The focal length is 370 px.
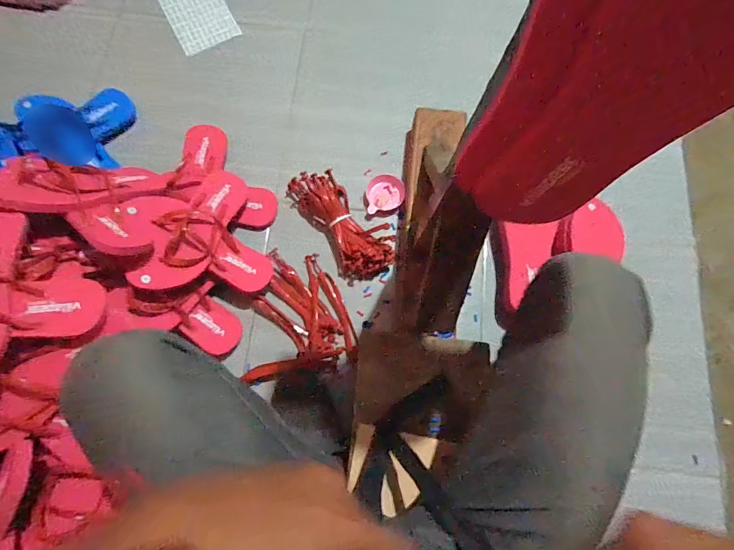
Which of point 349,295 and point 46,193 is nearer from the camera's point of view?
point 46,193

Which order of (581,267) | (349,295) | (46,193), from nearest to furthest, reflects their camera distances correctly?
(581,267) < (46,193) < (349,295)

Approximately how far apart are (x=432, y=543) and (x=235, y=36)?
94.0cm

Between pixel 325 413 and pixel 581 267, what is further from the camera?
pixel 325 413

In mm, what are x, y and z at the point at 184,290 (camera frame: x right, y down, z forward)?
(-290, 24, 591)

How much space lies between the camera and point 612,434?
36.3 centimetres

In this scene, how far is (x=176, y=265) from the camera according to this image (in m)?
0.563

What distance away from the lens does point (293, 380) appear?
23.74 inches

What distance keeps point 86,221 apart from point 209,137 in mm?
278

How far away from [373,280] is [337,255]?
0.079 m

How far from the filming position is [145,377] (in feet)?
0.991

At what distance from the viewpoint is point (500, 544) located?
13.74 inches

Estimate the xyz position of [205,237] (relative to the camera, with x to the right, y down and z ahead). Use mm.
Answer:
(-255, -59, 589)

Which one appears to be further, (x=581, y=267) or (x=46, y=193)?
(x=46, y=193)

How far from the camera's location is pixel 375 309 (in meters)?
0.650

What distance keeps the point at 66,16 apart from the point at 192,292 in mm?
706

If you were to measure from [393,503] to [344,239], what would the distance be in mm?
397

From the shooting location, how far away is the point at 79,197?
51.0cm

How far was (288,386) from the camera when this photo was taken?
0.600 meters

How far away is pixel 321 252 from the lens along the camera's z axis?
67.1 centimetres

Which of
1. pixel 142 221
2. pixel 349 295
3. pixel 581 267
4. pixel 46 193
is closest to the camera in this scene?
pixel 581 267

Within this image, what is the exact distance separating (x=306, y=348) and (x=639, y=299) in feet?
1.519

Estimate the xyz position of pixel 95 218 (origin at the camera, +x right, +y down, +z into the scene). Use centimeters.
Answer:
(-36.8, -7.6, 50.4)
